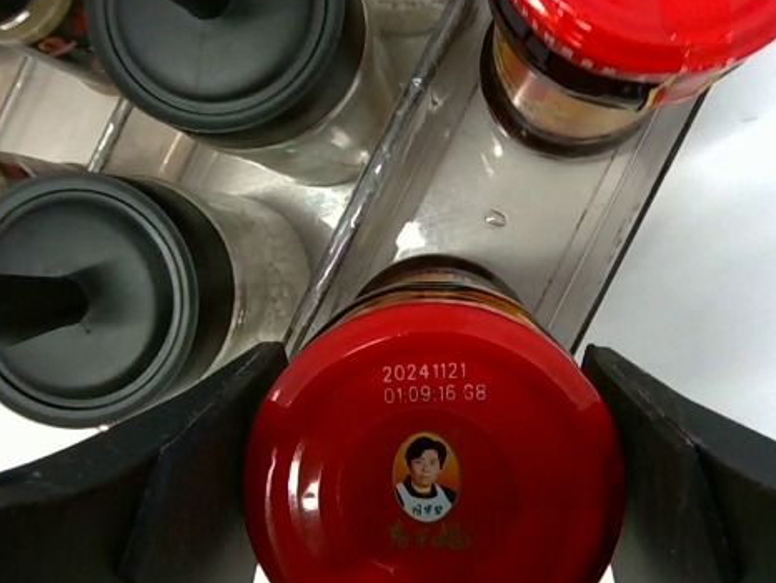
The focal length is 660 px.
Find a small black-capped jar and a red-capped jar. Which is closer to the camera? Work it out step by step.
Small black-capped jar: at (232, 29), depth ≈ 14.5 cm
Red-capped jar: at (435, 460), depth ≈ 10.4 cm
Depths: 10.4 < 14.5
Answer: red-capped jar
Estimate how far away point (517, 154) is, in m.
0.25
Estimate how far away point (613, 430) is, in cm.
10.8
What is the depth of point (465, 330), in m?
0.10
